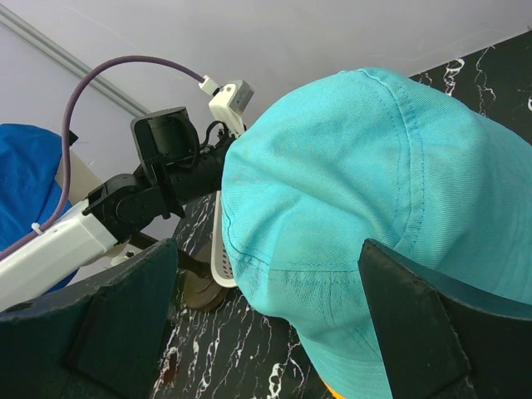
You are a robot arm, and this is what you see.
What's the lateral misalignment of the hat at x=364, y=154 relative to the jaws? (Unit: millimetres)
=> Probably 49 mm right.
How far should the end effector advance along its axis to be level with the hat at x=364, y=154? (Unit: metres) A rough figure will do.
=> Estimated 0.04 m.
